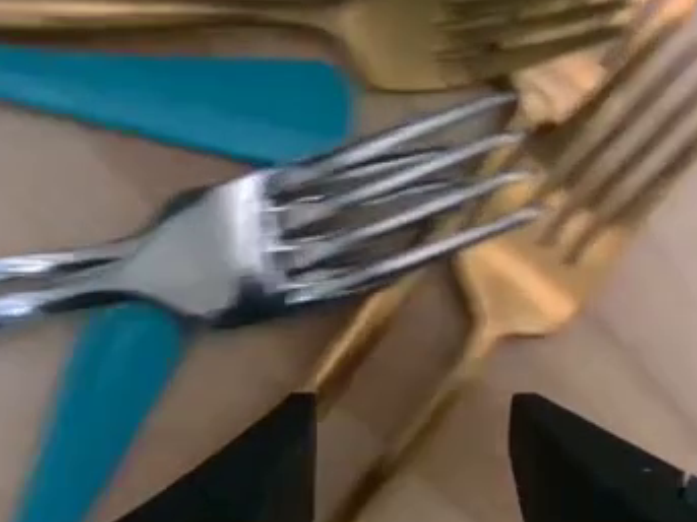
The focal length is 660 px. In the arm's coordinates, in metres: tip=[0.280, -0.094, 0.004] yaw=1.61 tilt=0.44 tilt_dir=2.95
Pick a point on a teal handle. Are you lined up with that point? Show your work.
Teal handle: at (255, 110)
Spot straight below the gripper: (410, 409)
Gap right in the image ≈ -0.030 m
Gap up in the image ≈ 0.054 m
Image right, in the arm's axes = (cos(yaw), sin(yaw)) = (cos(1.61), sin(1.61)) = (-0.039, 0.999)
Image up, in the arm's axes = (-sin(yaw), cos(yaw)) = (-0.999, -0.039)
Move = gap right × image right + gap up × image up = -0.030 × (-0.039, 0.999) + 0.054 × (-0.999, -0.039) = (-0.053, -0.032) m
New position = tip + move = (0.280, -0.094) + (-0.053, -0.032) = (0.227, -0.126) m
Length of the move = √((-0.053)² + (-0.032)²) = 0.062 m
Lined up (within 0.02 m)? 0.062 ≥ 0.02, so no
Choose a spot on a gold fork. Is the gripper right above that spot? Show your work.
Gold fork: at (439, 27)
Spot straight below the gripper: (410, 409)
Gap right in the image ≈ 0.004 m
Gap up in the image ≈ 0.071 m
Image right, in the arm's axes = (cos(yaw), sin(yaw)) = (cos(1.61), sin(1.61)) = (-0.039, 0.999)
Image up, in the arm's axes = (-sin(yaw), cos(yaw)) = (-0.999, -0.039)
Move = gap right × image right + gap up × image up = 0.004 × (-0.039, 0.999) + 0.071 × (-0.999, -0.039) = (-0.071, 0.001) m
New position = tip + move = (0.280, -0.094) + (-0.071, 0.001) = (0.209, -0.093) m
Length of the move = √((-0.071)² + 0.001²) = 0.071 m
Lined up (within 0.02 m)? 0.071 ≥ 0.02, so no
